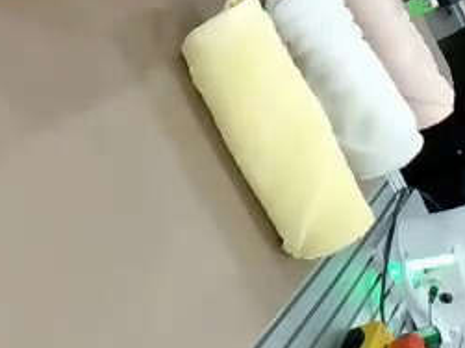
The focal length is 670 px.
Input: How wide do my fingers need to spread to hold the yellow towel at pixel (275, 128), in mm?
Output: Something like 80 millimetres.
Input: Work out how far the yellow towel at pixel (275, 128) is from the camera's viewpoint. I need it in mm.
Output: I'd say 518 millimetres.
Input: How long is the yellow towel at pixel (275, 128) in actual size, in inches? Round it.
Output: close to 8 inches
